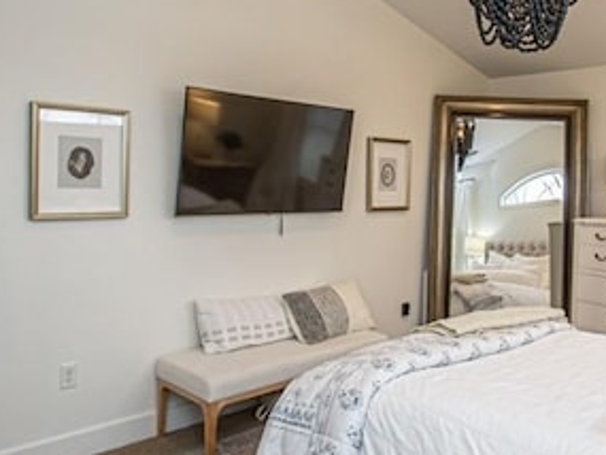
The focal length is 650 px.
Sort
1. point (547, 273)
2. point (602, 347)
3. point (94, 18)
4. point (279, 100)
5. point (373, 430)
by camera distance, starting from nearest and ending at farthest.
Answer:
point (373, 430), point (602, 347), point (94, 18), point (279, 100), point (547, 273)

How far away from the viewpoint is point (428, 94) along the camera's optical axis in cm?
481

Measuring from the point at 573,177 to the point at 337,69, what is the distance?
188cm

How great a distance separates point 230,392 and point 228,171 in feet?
3.88

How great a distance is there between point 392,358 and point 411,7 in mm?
2868

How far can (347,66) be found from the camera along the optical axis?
14.2ft

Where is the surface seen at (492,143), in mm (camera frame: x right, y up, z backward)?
(1435, 635, -4743)

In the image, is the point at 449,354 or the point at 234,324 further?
the point at 234,324

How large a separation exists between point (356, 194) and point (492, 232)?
1.10 m

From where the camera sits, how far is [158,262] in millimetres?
3614

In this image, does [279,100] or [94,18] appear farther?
[279,100]

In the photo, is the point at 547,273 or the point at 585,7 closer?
the point at 585,7

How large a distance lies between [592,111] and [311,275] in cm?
243

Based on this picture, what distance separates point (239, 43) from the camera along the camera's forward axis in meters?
3.78

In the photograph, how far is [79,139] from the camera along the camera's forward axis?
3.27m

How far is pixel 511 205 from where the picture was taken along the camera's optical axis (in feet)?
15.3

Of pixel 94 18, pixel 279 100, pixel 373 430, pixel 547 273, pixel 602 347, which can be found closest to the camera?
pixel 373 430

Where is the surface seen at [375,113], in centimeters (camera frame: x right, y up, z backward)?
(52, 80, -450)

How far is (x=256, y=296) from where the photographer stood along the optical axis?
13.0 ft

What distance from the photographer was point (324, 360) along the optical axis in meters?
3.62

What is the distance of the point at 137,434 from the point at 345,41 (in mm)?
2645

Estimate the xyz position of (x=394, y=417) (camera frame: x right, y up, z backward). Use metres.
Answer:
(0.30, -0.61, -2.12)

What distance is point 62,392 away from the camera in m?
3.38
